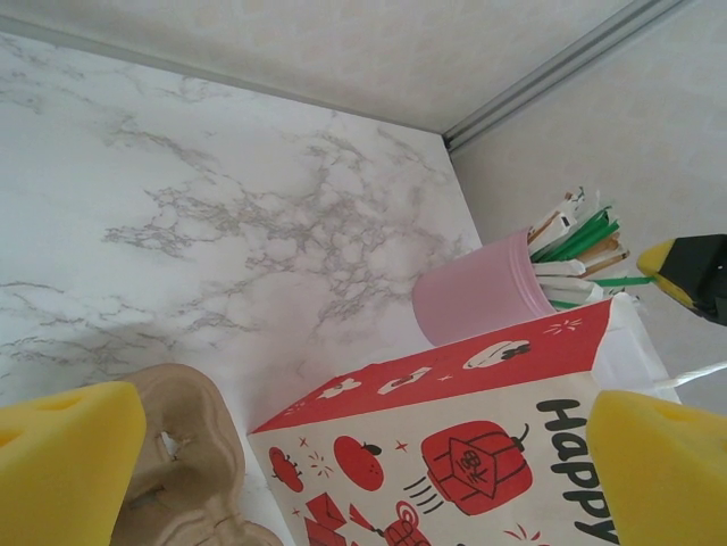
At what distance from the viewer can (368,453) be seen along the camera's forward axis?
0.879 feet

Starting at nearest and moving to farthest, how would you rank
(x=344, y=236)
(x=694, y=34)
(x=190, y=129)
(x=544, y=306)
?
(x=190, y=129)
(x=544, y=306)
(x=344, y=236)
(x=694, y=34)

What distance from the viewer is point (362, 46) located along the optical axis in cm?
51.2

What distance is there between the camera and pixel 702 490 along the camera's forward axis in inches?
2.52

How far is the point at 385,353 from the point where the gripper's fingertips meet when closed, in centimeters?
39.8

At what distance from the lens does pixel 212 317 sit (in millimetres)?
366

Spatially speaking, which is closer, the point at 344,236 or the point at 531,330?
the point at 531,330

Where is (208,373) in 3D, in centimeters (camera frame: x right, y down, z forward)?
(-12.0, 8.0, 34.7)

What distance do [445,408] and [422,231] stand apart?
416mm

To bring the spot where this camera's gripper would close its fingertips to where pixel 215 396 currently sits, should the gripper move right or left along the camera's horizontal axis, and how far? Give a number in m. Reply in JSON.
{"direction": "left", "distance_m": 0.099}

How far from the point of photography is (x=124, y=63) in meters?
0.39

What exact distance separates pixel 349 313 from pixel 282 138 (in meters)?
0.21

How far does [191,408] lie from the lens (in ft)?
0.96

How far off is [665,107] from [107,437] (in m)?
0.74

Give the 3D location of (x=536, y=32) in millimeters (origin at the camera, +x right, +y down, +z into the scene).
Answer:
(234, -319, 589)

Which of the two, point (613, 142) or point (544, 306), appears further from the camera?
point (613, 142)

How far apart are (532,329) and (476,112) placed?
0.59m

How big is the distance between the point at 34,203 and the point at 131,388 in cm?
28.9

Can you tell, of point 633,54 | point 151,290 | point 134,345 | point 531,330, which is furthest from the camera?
point 633,54

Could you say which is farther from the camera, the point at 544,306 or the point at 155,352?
the point at 544,306

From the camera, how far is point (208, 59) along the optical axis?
0.46 meters

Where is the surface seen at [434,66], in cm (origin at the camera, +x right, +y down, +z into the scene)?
(9.8, -27.6, 59.7)

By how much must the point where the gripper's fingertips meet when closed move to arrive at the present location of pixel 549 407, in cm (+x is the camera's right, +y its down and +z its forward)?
(8.0, 2.9, 9.6)

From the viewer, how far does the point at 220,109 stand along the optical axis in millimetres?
449

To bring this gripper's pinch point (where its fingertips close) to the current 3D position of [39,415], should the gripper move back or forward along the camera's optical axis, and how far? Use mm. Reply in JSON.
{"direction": "back", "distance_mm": 20}

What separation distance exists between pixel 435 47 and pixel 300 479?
0.51 m

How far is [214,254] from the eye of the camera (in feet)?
1.27
